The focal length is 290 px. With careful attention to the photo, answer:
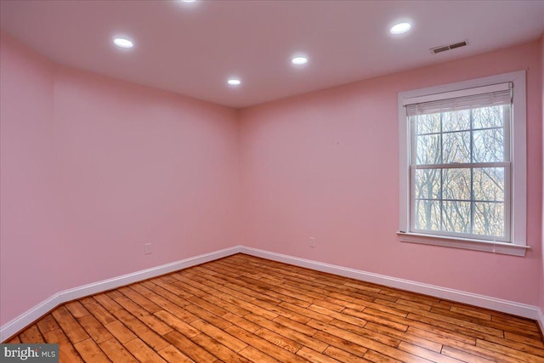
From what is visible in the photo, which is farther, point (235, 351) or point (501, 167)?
point (501, 167)

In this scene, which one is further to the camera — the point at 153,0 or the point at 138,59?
the point at 138,59

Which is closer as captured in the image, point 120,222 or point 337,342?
point 337,342

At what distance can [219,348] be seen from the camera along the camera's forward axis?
7.27ft

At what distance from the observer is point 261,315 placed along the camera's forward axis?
2736 millimetres

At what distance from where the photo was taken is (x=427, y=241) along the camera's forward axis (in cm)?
317

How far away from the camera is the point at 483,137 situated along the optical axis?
2.91 m

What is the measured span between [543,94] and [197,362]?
355 cm

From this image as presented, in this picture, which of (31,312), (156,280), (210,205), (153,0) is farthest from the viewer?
(210,205)

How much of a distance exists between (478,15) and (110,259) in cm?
434

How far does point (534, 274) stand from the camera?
8.57 ft

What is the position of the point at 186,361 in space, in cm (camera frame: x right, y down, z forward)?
(-61, 129, 205)

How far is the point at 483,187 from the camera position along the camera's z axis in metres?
2.91

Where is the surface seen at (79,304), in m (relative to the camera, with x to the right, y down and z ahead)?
(-2.01, 1.29, 2.99)

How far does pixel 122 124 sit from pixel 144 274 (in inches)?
76.3

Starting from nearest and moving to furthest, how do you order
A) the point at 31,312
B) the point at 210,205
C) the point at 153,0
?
the point at 153,0 → the point at 31,312 → the point at 210,205

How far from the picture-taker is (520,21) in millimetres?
2264

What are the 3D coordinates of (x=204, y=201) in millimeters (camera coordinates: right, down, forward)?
(-1066, 309, 4520)

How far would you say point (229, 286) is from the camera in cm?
350

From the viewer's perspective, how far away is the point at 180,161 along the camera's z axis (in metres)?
4.17

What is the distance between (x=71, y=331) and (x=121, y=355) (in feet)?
2.25

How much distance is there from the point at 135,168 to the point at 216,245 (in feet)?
5.93

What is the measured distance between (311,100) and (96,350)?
3.65 metres
